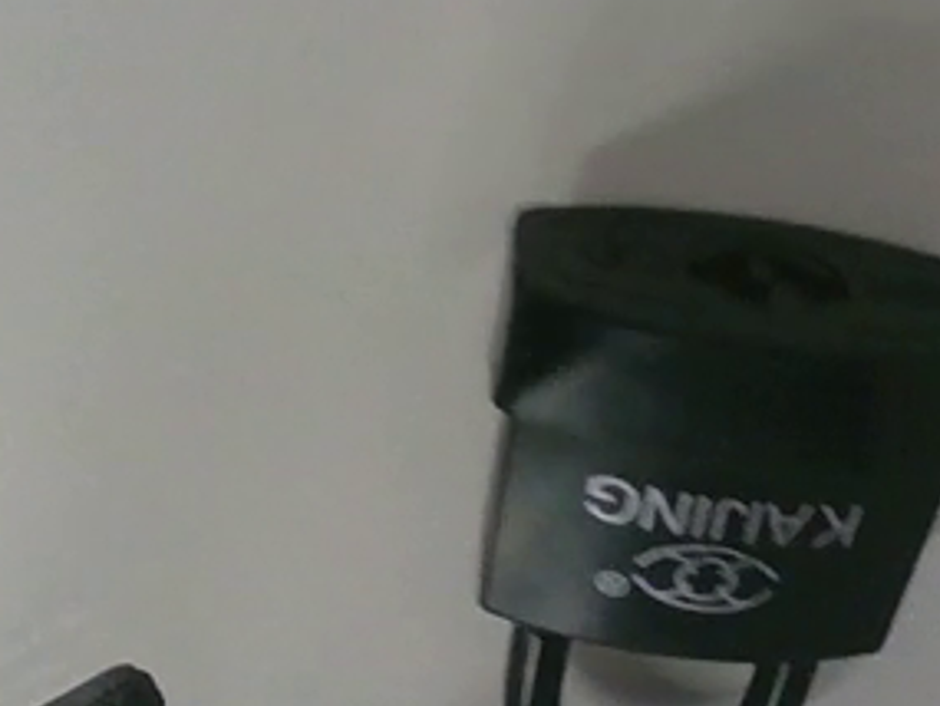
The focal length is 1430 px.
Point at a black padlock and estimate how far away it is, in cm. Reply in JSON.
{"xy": [747, 367], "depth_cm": 15.1}
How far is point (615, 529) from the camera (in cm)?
16.4
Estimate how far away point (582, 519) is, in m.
0.164
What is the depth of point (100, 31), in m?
0.156
